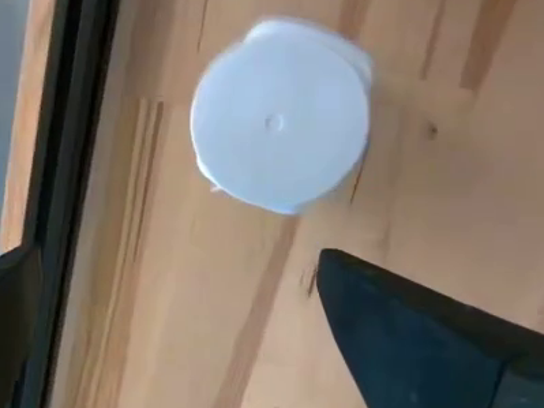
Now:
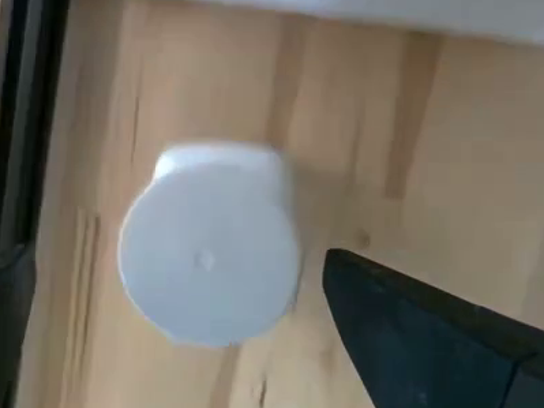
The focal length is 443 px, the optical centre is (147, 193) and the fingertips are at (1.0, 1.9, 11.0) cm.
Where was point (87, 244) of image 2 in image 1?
[149, 129]
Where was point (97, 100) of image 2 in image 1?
out of view
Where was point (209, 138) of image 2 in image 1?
[286, 16]
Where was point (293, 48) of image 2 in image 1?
out of view
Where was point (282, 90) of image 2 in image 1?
out of view
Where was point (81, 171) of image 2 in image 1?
[145, 58]
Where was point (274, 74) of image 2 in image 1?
out of view
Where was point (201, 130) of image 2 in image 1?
[272, 14]
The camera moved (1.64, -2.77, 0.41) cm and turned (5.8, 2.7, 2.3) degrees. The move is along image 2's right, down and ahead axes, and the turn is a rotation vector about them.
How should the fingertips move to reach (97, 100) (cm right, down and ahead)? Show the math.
In image 1: out of view, so can't triangulate
Estimated depth ≈ 18.2 cm
Right of the camera = (x - centre x) · depth / focal length = (97 - 147) · 18.2 / 443 = -2.1 cm
Down from the camera = (y - centre y) · depth / focal length = (100 - 193) · 18.2 / 443 = -3.8 cm
From the fingertips = (right, down, depth) - fingertips = (-2.1, -3.8, 18.2) - (1.0, 1.9, 11.0) = (-3.1, -5.7, 7.2) cm
Between the fingers? no
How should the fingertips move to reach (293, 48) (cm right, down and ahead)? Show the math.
In image 1: out of view, so can't triangulate
Estimated depth ≈ 15.9 cm
Right of the camera = (x - centre x) · depth / focal length = (293 - 147) · 15.9 / 443 = 5.2 cm
Down from the camera = (y - centre y) · depth / focal length = (48 - 193) · 15.9 / 443 = -5.2 cm
From the fingertips = (right, down, depth) - fingertips = (5.2, -5.2, 15.9) - (1.0, 1.9, 11.0) = (4.2, -7.1, 4.9) cm
Between the fingers? no
